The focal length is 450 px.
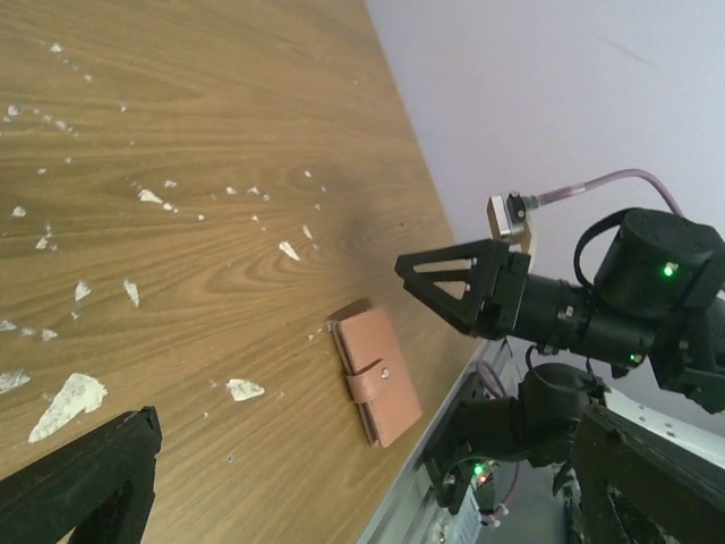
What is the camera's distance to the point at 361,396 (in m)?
0.349

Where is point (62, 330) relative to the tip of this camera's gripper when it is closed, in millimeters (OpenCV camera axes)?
(-132, -11, 98)

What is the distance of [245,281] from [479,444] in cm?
30.9

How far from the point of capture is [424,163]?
695 mm

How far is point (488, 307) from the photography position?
349 mm

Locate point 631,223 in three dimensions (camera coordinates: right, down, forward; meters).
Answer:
(0.188, -0.037, 0.306)

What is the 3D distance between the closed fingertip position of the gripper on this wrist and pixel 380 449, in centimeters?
29.3

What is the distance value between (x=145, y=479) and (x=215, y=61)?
0.328 meters

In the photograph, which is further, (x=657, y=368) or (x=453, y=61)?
(x=453, y=61)

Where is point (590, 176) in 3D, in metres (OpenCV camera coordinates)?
(0.338, -0.148, 0.649)

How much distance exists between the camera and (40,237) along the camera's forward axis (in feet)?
0.646

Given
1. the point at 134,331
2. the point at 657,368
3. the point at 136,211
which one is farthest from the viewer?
the point at 657,368

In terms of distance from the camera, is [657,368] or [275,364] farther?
[657,368]

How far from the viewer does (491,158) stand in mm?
702

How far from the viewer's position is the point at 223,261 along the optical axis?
0.284 metres

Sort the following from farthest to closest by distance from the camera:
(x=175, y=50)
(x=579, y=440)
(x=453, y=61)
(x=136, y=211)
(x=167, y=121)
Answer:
(x=453, y=61) → (x=175, y=50) → (x=167, y=121) → (x=136, y=211) → (x=579, y=440)

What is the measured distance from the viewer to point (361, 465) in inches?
13.41

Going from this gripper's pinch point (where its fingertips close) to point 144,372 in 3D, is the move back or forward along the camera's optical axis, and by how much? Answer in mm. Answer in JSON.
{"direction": "forward", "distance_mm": 124}

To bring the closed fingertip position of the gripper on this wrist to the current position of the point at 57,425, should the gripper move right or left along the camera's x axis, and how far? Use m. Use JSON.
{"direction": "left", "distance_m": 0.126}

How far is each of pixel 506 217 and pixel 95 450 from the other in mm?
354

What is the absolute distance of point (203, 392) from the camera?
0.798ft

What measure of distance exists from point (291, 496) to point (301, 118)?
323 mm

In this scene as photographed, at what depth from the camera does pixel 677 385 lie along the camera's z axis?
328 millimetres

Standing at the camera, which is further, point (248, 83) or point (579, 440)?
point (248, 83)

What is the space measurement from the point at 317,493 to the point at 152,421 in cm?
22.9

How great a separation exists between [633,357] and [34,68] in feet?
1.385

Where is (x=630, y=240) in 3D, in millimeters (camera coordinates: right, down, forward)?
(184, -25, 301)
